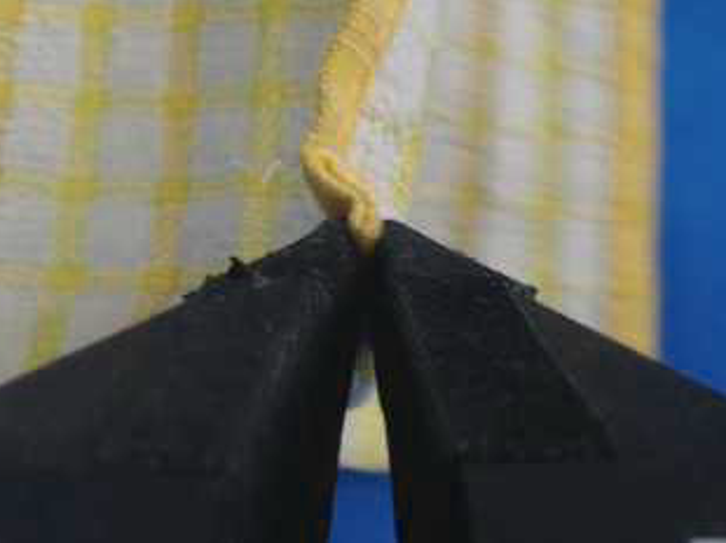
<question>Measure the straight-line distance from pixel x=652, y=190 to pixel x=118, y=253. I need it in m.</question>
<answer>0.090</answer>
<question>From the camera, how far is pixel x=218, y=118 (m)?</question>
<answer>0.215</answer>
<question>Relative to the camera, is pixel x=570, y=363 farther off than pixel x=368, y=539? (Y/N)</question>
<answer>N.</answer>
